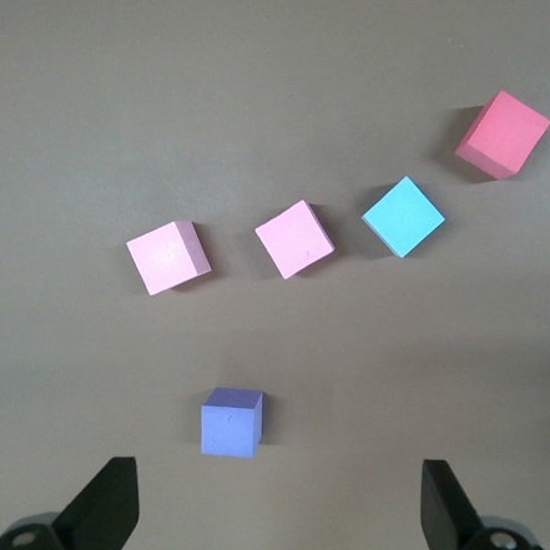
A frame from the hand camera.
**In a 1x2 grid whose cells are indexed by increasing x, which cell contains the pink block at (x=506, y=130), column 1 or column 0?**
column 1

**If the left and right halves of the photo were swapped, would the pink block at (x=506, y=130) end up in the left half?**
yes

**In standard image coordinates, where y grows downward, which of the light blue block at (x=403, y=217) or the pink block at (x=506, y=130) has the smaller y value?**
the pink block

